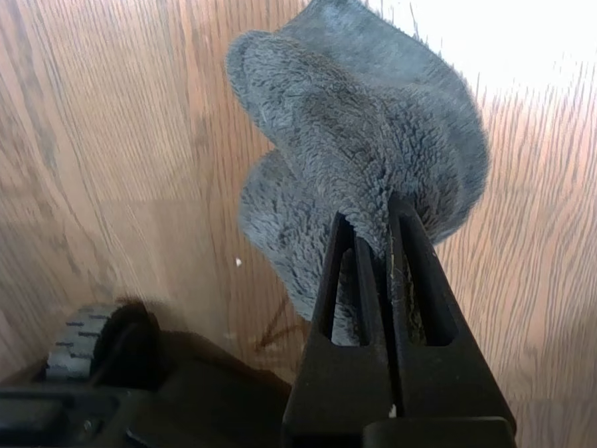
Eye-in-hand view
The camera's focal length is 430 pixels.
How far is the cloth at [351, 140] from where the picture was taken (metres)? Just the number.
0.142
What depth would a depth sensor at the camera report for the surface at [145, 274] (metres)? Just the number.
0.567
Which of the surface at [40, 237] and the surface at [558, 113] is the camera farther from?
surface at [40, 237]
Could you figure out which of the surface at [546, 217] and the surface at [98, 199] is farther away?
surface at [98, 199]
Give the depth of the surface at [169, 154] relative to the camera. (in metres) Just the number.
0.493
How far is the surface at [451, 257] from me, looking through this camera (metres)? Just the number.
0.491
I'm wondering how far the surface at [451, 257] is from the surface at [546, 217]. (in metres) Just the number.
0.112
